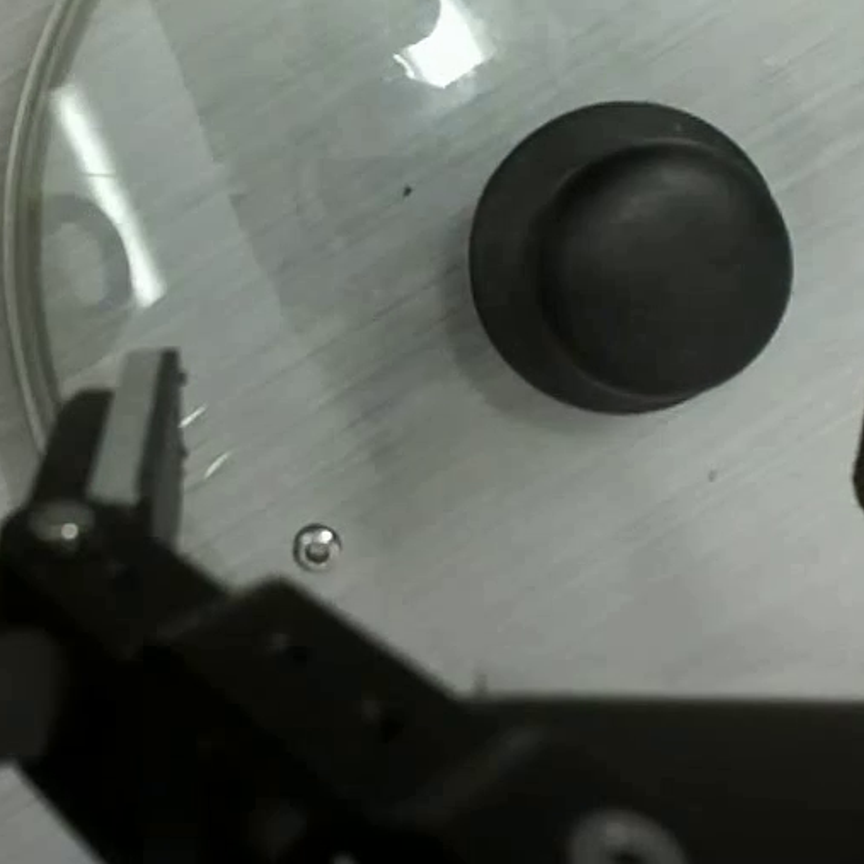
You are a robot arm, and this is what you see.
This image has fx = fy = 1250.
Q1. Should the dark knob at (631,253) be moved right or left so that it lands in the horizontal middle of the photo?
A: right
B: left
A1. B

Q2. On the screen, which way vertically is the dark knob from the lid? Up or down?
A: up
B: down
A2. B

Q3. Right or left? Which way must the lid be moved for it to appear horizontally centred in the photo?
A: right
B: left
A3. B

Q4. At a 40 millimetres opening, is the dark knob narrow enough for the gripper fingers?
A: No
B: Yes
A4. A

